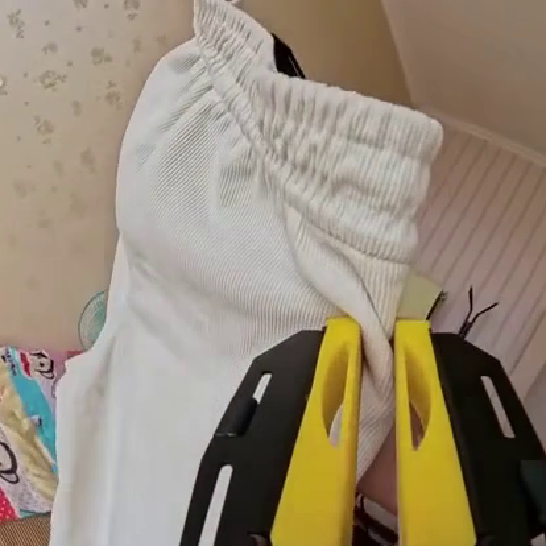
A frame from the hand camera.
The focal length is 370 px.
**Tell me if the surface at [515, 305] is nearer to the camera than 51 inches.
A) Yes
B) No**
B

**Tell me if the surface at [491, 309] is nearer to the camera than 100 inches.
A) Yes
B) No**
A

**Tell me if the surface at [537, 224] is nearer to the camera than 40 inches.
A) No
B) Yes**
A

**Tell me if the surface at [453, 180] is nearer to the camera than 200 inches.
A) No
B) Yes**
B

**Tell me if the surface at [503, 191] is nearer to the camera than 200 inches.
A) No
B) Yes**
B

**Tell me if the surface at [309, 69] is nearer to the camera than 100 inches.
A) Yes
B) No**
A

